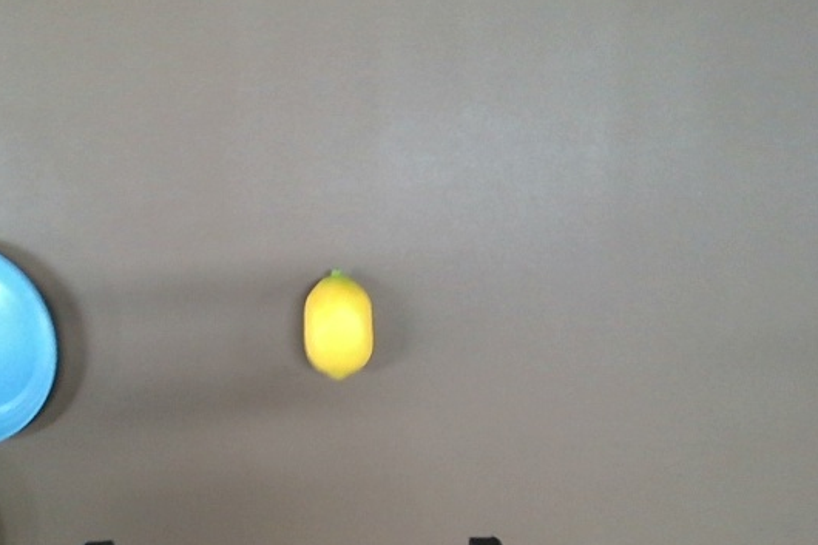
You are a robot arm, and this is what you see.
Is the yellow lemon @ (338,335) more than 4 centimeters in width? yes
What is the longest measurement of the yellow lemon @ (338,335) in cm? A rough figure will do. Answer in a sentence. Taking its longest dimension, the yellow lemon @ (338,335) measures about 9 centimeters.
